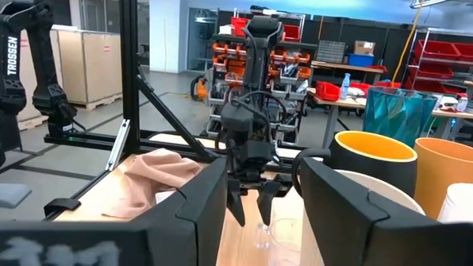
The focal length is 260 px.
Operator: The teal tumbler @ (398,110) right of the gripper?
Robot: yep
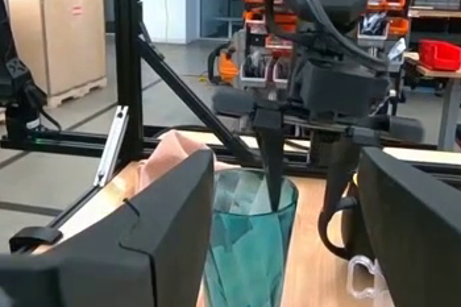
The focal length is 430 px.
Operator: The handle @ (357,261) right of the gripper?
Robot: yep
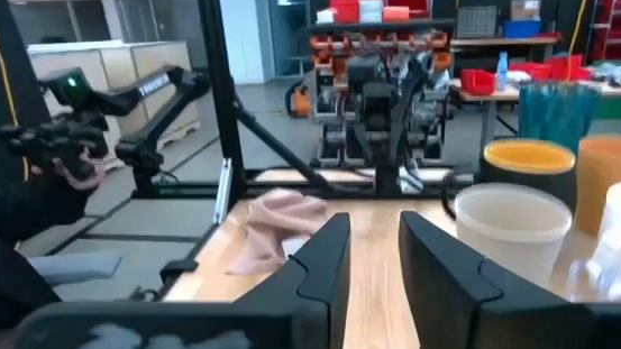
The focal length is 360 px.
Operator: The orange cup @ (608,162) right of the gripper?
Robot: yep
